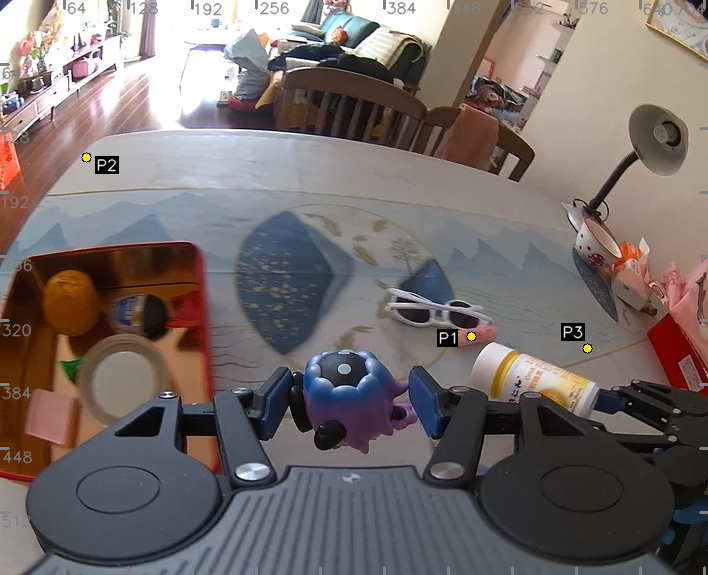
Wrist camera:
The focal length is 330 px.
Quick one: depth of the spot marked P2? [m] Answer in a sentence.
The picture puts the spot marked P2 at a depth of 0.367 m.
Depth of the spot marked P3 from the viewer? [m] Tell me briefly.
The spot marked P3 sits 0.395 m from the camera.
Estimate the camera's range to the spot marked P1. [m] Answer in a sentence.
Seen from the camera, the spot marked P1 lies at a depth of 0.327 m.
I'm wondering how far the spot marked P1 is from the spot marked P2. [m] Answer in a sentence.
Going straight from the spot marked P2 to the spot marked P1 covers 0.606 m.
